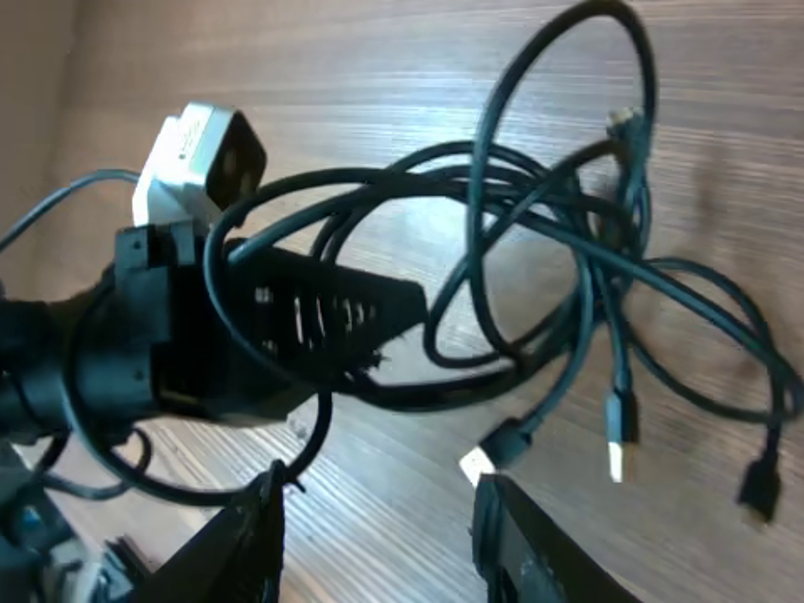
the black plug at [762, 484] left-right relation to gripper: Right
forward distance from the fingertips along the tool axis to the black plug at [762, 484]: 12.0 cm
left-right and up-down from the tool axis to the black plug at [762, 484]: 17.3 cm to the right, 10.9 cm down
